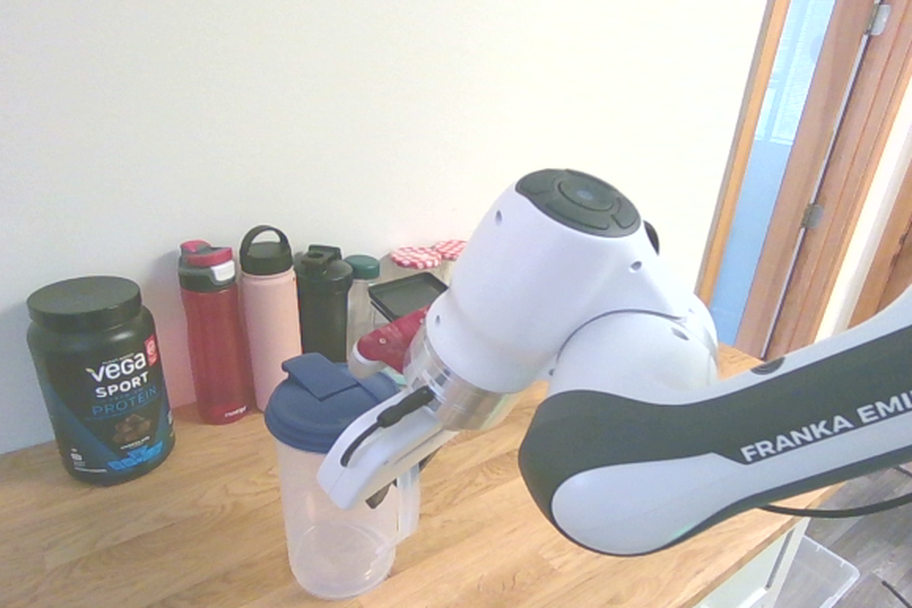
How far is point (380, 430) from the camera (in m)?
0.394
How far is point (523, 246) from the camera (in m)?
0.325
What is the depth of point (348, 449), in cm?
38.5
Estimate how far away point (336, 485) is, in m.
0.418
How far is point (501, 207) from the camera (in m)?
0.341
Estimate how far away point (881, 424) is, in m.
0.261
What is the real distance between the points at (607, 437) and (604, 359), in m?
0.054
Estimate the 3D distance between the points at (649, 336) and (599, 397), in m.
0.053
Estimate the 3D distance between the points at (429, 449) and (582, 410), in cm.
18.9
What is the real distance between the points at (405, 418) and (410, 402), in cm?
1.7
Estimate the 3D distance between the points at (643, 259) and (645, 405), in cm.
8.8
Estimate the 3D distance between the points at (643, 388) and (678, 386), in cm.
1.6
